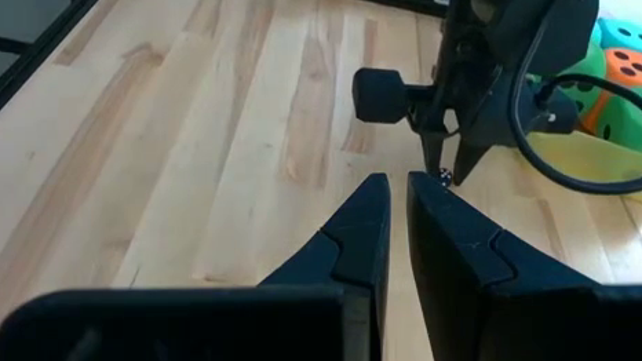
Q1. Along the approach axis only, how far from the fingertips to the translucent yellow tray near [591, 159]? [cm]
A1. Around 31.7cm to go.

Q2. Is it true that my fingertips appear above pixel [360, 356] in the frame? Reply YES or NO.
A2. YES.

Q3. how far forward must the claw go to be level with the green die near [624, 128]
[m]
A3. Approx. 0.311m.

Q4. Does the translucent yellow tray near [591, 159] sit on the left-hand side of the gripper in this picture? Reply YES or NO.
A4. NO.

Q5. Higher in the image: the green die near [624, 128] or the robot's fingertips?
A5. In the image, the green die near [624, 128] appears higher than the robot's fingertips.

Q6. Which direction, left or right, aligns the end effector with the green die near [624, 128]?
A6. right

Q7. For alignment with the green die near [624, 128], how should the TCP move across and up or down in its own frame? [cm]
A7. It's 24.4cm right and 10.4cm down in the gripper's frame.

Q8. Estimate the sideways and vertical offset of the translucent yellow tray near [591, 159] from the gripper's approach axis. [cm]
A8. Shift 22.0cm right and 13.9cm down.

